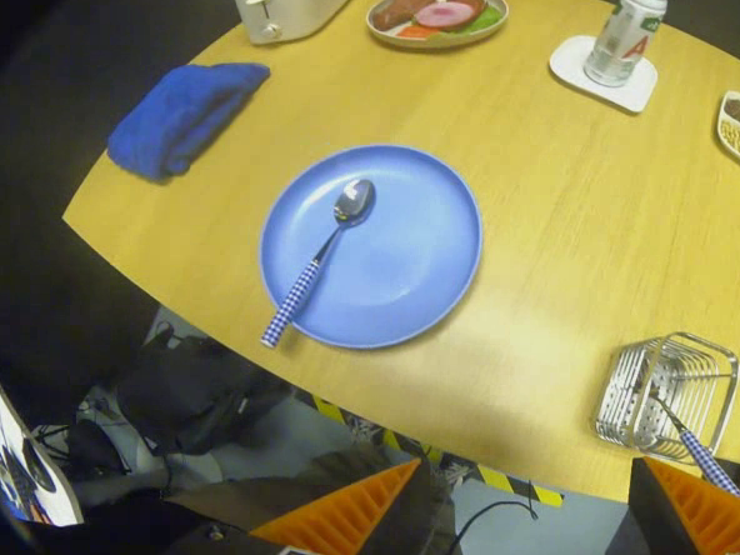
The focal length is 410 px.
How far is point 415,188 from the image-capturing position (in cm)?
39.0

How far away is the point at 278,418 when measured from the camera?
3.747 ft

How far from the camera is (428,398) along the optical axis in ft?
1.125

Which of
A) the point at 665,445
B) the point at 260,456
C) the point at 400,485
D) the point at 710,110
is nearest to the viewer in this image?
the point at 400,485

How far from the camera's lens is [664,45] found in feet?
1.361

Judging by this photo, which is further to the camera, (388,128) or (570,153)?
(388,128)

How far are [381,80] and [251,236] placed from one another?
10.28 inches

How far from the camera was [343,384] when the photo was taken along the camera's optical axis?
363mm

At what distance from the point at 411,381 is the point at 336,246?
6.19 inches

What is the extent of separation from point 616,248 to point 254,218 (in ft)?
1.230

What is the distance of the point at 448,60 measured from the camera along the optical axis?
0.460 meters

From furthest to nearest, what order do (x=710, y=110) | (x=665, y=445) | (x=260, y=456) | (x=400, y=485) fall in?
(x=260, y=456) > (x=710, y=110) > (x=665, y=445) > (x=400, y=485)

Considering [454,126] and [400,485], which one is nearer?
[400,485]

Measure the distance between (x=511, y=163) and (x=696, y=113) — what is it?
282 millimetres

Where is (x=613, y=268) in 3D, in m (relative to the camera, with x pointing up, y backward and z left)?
(0.014, -0.336, -0.226)

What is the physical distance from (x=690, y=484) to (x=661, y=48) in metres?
0.667

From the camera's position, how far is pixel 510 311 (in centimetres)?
34.8

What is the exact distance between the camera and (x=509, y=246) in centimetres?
36.7

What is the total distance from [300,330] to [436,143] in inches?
10.08

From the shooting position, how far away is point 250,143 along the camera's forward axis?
469 millimetres

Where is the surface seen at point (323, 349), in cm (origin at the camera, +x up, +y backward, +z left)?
(-7.3, -37.5, 4.6)

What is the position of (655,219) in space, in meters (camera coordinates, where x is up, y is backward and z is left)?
(0.076, -0.339, -0.281)

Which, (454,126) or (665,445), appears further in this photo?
(454,126)
